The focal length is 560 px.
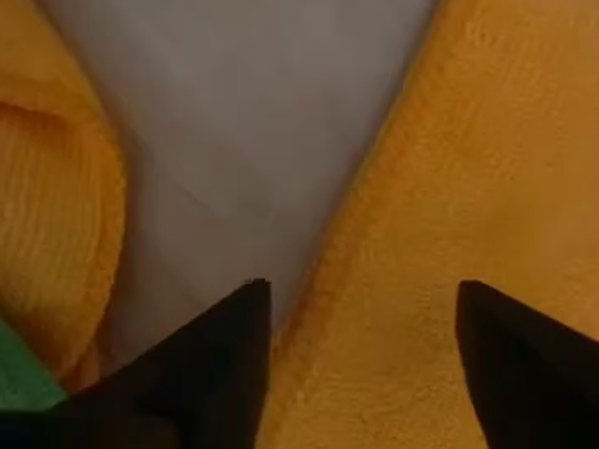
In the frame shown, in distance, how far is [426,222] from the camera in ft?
0.36

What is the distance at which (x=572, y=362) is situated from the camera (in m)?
0.07

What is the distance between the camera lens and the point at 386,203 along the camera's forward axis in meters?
0.11

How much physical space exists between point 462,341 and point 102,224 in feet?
0.24

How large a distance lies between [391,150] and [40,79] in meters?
0.07

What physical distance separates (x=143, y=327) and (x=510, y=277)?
75mm

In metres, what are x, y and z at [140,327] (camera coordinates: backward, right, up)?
(-0.113, -0.032, -0.021)

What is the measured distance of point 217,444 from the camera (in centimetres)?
7.1

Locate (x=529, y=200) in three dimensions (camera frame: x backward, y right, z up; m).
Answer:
(-0.111, 0.047, 0.005)

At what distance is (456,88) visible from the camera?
10.7cm

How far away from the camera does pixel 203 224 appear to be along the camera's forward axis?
110mm

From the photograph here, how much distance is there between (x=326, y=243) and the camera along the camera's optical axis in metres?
0.11

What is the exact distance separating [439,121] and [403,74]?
0.01 meters

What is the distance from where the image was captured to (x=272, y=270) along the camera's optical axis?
0.367 ft

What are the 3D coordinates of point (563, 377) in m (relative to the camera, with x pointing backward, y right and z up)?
(-0.069, 0.033, -0.019)

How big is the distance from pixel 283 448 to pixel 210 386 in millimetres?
58

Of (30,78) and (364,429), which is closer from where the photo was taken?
(30,78)

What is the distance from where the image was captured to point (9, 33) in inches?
3.83

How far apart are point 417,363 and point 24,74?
9.2cm
